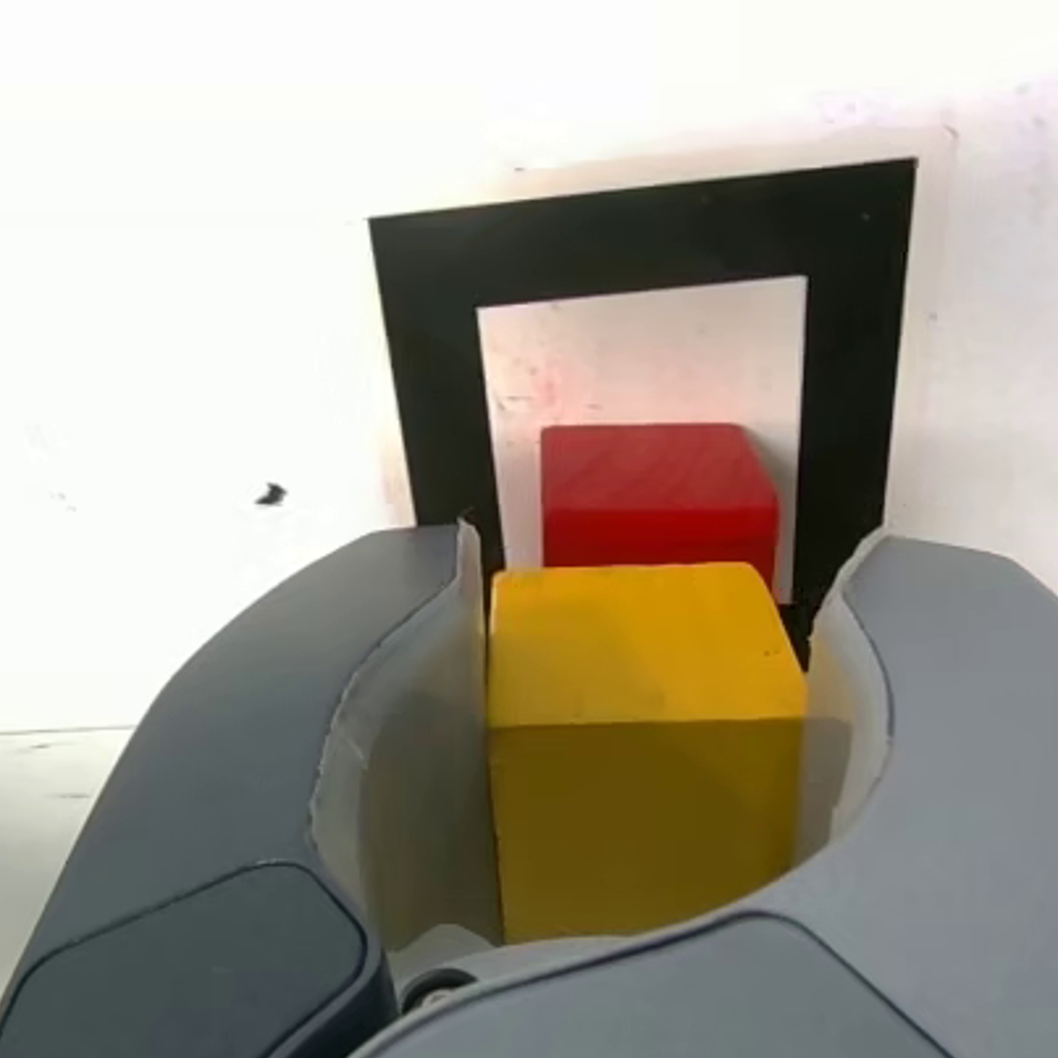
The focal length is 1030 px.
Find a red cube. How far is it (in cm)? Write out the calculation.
Position in the image: (657, 494)
Endpoints: (542, 504), (778, 504)
Apparent size = 778 - 542 = 236 px
Physical size: about 4.0 cm
Distance = focal length * physical size / apparent size = 1030 * 4.0 / 236 = 17.5 cm
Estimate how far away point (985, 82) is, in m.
0.171
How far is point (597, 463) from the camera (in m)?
0.191
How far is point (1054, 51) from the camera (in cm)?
16.9
